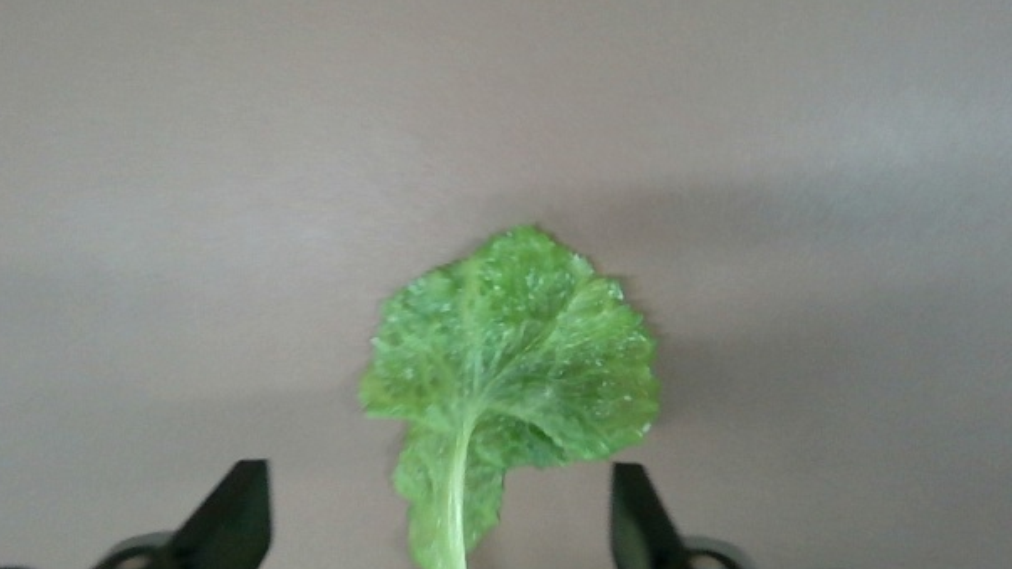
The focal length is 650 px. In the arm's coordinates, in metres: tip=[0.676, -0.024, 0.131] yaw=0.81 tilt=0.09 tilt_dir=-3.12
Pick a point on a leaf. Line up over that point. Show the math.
Leaf: at (514, 353)
Spot straight below the gripper: (474, 393)
Offset right in the image ~ 0.017 m
Offset up in the image ~ 0.017 m
Image right, in the arm's axes = (cos(yaw), sin(yaw)) = (cos(0.81), sin(0.81)) = (0.689, 0.724)
Image up, in the arm's axes = (-sin(yaw), cos(yaw)) = (-0.724, 0.689)
Move = offset right * image right + offset up * image up = 0.017 * (0.689, 0.724) + 0.017 * (-0.724, 0.689) = (-0.001, 0.024) m
Target = tip + move = (0.676, -0.024) + (-0.001, 0.024) = (0.675, 0.000) m
Distance to move = sqrt((-0.001)**2 + 0.024**2) = 0.024 m
Lined up already (within 0.02 m)? 0.024 >= 0.02, so no
